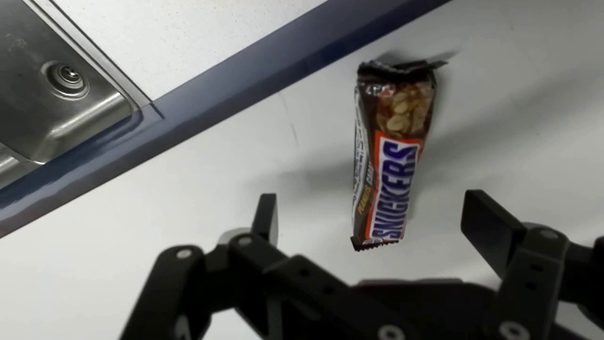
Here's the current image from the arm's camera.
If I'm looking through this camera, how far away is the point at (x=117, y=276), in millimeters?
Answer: approximately 220mm
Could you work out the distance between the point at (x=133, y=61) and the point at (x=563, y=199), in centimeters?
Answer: approximately 84.1cm
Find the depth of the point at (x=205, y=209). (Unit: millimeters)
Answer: approximately 191mm
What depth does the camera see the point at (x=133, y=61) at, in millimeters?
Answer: approximately 789mm
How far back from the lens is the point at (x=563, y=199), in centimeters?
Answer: approximately 20.4cm
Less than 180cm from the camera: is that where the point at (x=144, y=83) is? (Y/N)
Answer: Y
